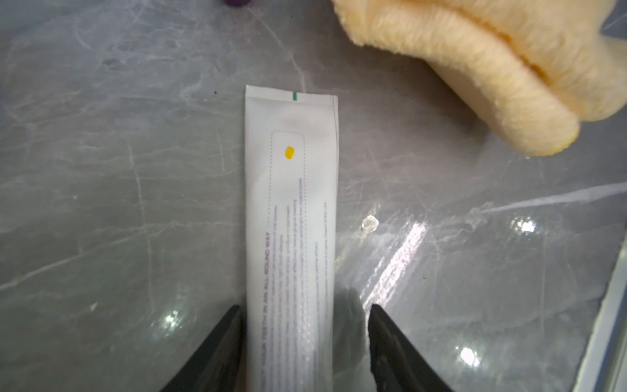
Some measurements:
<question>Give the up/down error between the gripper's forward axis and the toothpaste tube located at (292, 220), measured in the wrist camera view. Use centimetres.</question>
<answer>up: 3.1</answer>
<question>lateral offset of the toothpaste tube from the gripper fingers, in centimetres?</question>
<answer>left: 0.8</answer>
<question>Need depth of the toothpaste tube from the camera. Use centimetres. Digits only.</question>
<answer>10.3</answer>
